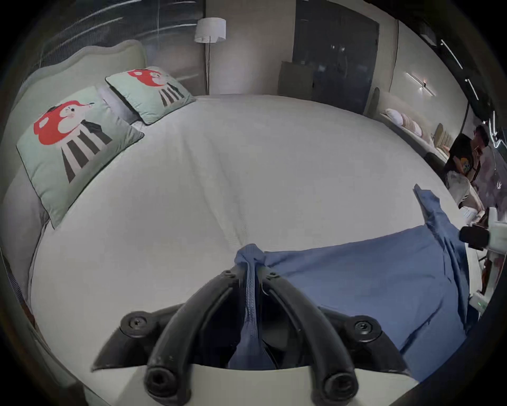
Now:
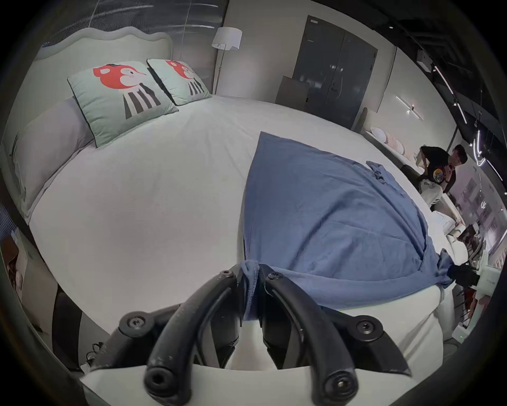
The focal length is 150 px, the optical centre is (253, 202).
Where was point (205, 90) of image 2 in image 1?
[185, 94]
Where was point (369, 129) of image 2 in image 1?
[384, 111]
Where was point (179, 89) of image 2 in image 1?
[148, 103]
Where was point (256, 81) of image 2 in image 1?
[252, 71]
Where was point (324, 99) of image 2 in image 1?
[330, 82]
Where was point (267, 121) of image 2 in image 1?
[264, 132]
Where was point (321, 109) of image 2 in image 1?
[329, 93]
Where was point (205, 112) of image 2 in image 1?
[173, 134]
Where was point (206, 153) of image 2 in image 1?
[142, 271]
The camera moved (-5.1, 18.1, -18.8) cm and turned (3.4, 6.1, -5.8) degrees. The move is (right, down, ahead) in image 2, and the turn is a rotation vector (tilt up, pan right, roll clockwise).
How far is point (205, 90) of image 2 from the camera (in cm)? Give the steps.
Match in image 1: (185, 94)
Lens distortion: too large to triangulate
Depth ≈ 82.9 cm
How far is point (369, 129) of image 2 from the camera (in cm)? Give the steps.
Match in image 1: (384, 111)
Lens distortion: too large to triangulate
Depth ≈ 211.3 cm
